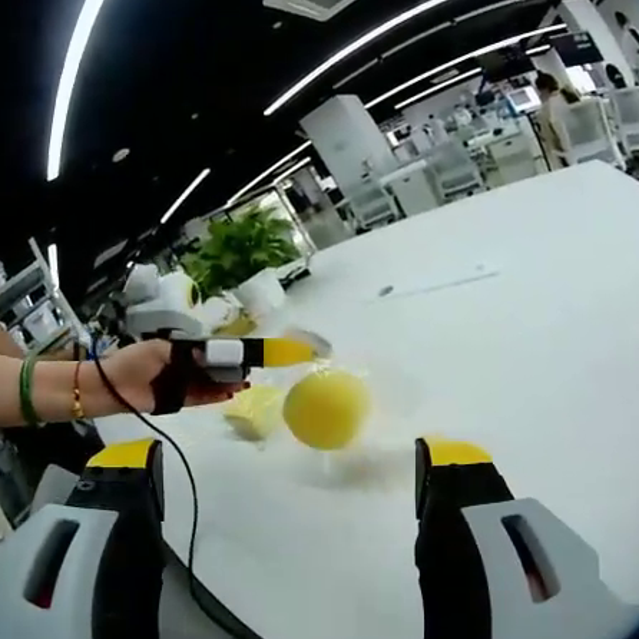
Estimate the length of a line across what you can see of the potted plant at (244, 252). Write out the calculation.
Actual span ≈ 26.9 cm
Edges: (230, 289), (261, 210)
Span in the image = √((261 − 230)² + (289 − 210)²) = 85 px
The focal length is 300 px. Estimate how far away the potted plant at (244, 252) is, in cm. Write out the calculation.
Distance = focal length × actual span ÷ span in the image = 300 × 26.9 ÷ 85 = 94.9 cm
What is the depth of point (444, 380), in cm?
31.3
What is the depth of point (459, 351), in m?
0.337
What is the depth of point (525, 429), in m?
0.193
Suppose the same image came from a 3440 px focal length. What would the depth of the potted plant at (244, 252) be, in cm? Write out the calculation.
Distance = focal length × actual span ÷ span in the image = 3440 × 26.9 ÷ 85 = 1088.7 cm
